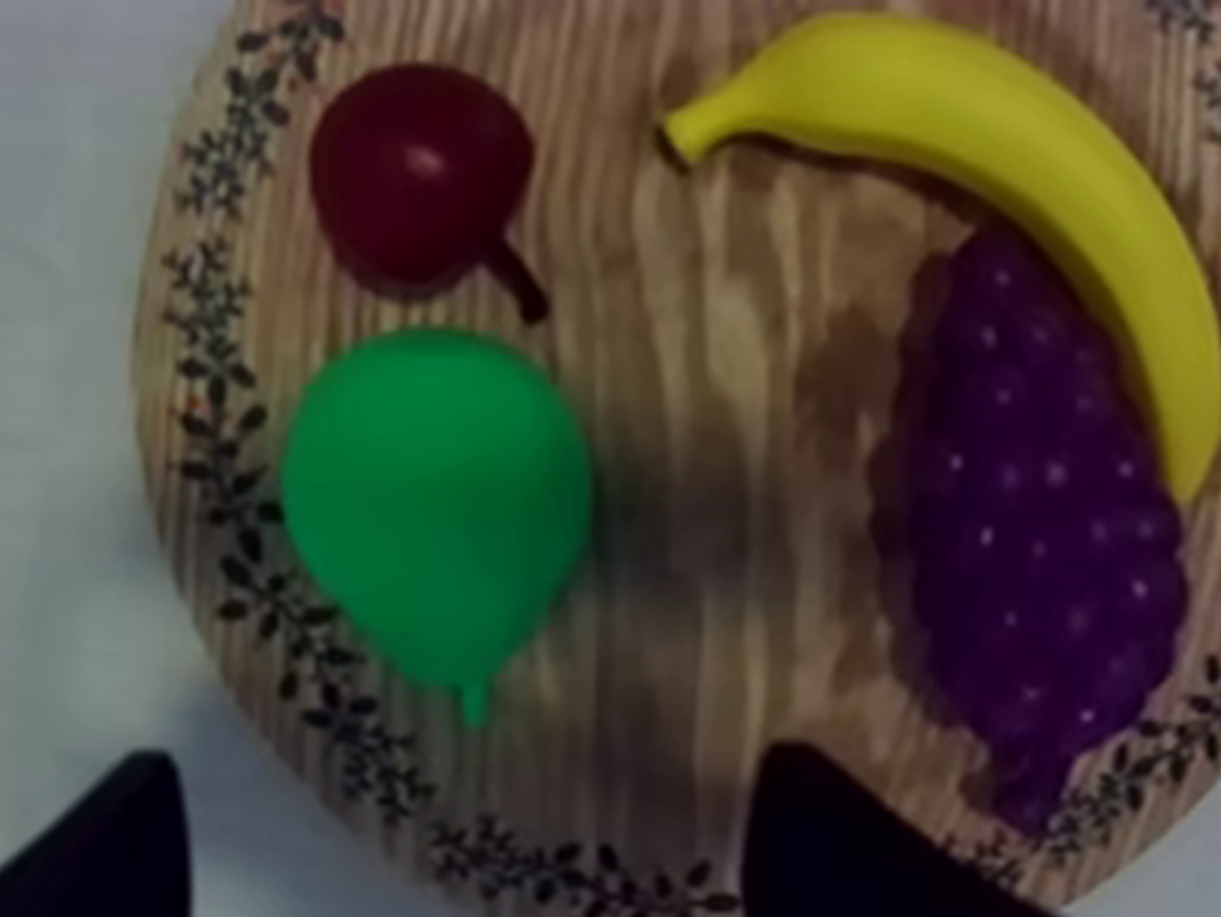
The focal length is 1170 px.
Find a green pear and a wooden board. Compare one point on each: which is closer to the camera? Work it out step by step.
Green pear: at (440, 458), depth ~ 23.5 cm
Wooden board: at (729, 272), depth ~ 27.3 cm
Compare the depths: 23.5 < 27.3
Closer: green pear
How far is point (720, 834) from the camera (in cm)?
29.5
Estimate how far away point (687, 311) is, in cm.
27.6
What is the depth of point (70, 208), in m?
0.294
